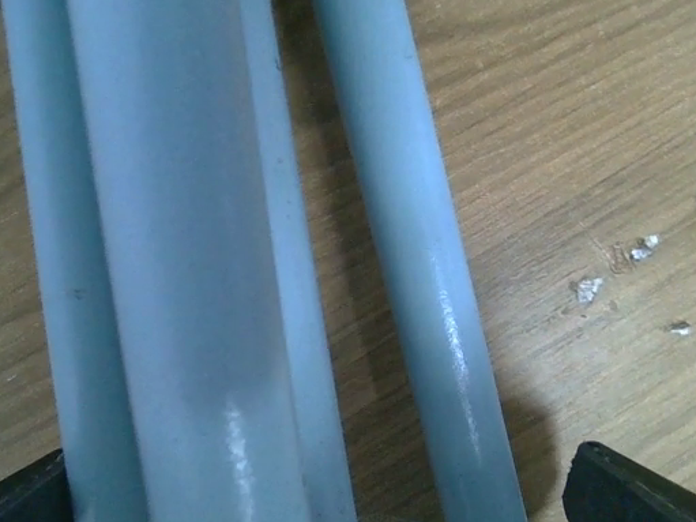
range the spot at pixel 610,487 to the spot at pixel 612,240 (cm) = 4.3
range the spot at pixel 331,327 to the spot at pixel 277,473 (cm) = 4.2
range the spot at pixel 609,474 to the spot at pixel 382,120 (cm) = 6.5
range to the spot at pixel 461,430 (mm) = 80
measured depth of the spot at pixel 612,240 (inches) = 3.9
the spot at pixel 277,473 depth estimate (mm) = 56
